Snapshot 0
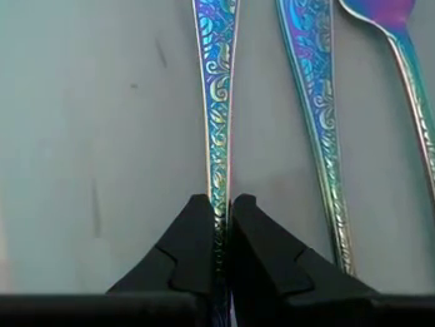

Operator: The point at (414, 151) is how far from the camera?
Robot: Approximately 13.1 cm
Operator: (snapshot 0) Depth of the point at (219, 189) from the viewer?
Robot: Approximately 11.2 cm
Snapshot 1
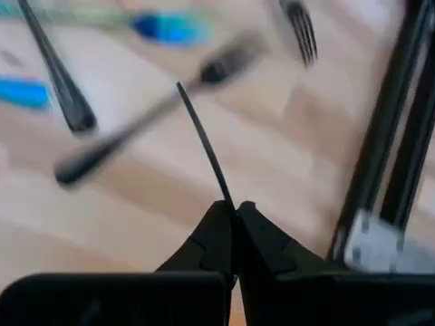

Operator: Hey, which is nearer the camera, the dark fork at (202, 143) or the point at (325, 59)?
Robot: The dark fork at (202, 143)
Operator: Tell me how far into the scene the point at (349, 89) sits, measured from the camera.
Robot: Approximately 33.9 cm
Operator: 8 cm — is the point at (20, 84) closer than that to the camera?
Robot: Nope
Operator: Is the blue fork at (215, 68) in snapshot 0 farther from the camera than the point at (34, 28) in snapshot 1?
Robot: Nope
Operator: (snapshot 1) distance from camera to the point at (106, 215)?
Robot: Approximately 22.2 cm
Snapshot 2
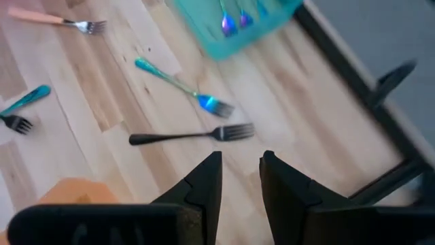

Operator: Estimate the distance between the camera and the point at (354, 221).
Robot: Approximately 4.1 cm
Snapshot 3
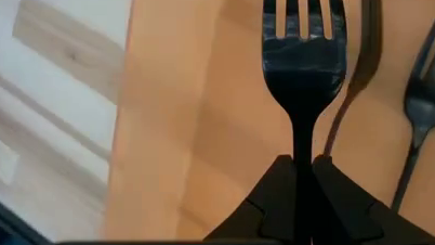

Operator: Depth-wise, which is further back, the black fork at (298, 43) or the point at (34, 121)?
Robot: The point at (34, 121)
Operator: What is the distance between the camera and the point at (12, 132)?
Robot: Approximately 31.8 cm
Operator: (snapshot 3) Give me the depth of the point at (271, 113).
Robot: Approximately 21.5 cm
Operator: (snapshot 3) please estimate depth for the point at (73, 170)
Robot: Approximately 30.4 cm
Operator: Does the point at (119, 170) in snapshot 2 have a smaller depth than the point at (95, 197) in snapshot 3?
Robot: Nope
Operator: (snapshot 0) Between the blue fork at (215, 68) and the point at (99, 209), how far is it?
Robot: Approximately 5.8 cm
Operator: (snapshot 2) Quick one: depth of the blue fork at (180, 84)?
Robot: Approximately 39.2 cm
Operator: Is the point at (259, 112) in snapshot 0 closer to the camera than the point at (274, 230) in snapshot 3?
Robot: Nope
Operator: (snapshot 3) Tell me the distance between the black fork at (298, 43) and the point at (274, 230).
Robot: Approximately 5.5 cm
